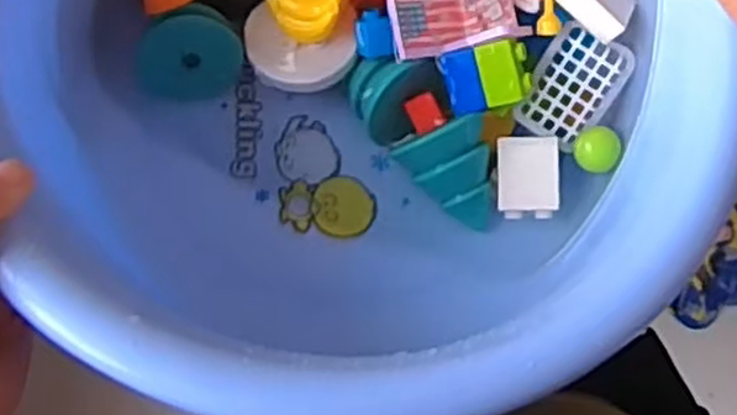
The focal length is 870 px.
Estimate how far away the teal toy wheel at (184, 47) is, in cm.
46.8
